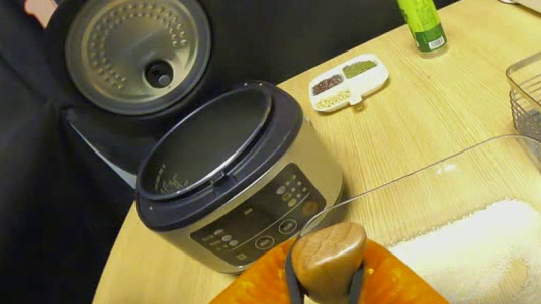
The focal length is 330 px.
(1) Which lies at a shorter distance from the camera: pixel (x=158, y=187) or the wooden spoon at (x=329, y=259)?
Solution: the wooden spoon at (x=329, y=259)
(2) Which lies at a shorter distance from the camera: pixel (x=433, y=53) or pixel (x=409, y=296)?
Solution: pixel (x=409, y=296)
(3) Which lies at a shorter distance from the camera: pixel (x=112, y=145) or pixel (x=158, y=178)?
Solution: pixel (x=158, y=178)
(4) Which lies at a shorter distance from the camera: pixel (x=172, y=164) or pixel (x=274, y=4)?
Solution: pixel (x=172, y=164)
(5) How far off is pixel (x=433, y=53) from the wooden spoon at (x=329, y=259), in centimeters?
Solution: 53.3 centimeters
